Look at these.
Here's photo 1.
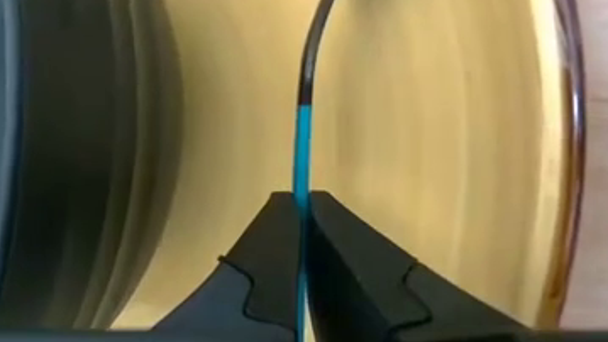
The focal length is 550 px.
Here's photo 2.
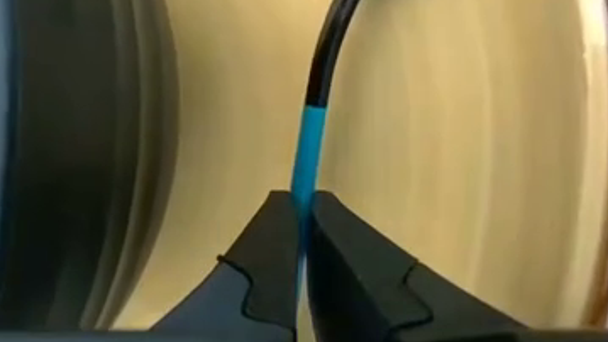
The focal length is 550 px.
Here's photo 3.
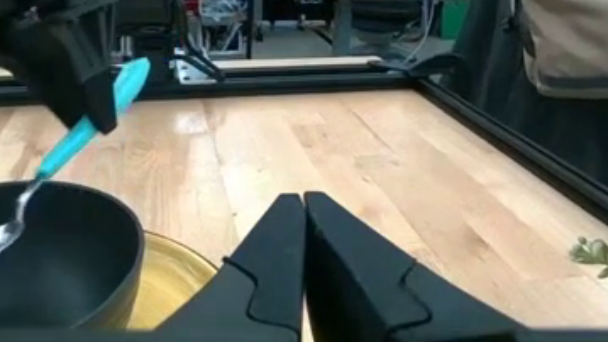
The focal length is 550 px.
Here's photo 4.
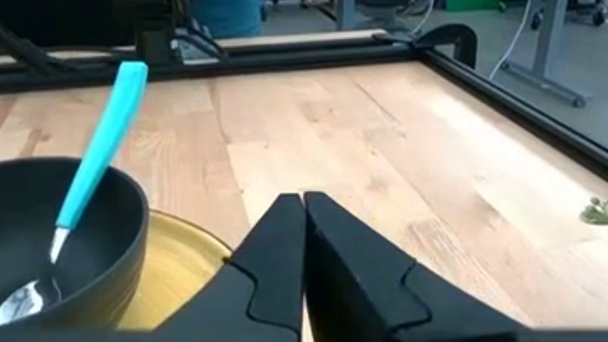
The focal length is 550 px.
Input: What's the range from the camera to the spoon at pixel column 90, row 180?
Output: 12.0 in
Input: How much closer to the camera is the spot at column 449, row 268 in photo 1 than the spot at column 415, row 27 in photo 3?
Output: 134.6 in
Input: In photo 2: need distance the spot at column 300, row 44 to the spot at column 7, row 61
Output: 3.0 in
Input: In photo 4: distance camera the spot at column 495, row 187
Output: 18.8 in
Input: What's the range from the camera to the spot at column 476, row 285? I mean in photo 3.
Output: 15.8 in
